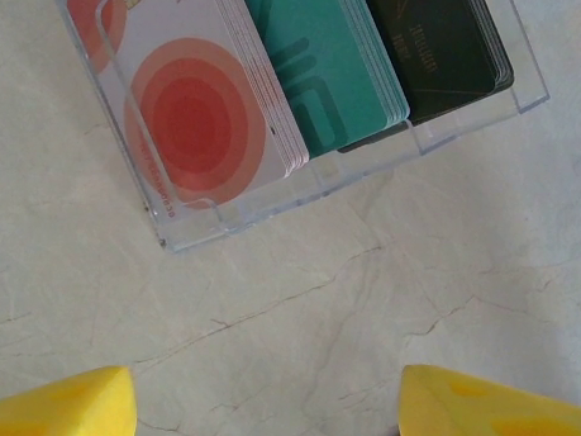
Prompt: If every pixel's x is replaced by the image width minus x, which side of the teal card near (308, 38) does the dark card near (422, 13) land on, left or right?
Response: left

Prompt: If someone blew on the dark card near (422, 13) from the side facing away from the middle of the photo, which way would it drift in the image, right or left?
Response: left

